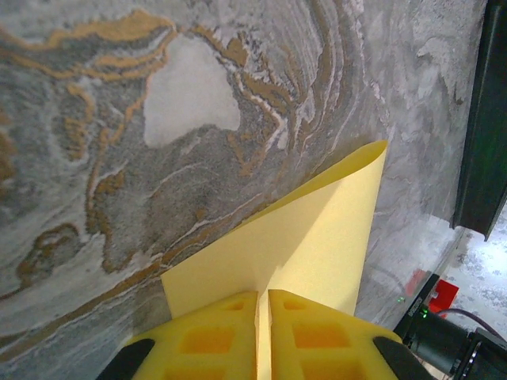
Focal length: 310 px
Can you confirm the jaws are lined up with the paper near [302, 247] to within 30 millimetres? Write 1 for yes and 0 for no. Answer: 1
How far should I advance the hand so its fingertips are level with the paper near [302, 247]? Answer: 1.8 centimetres
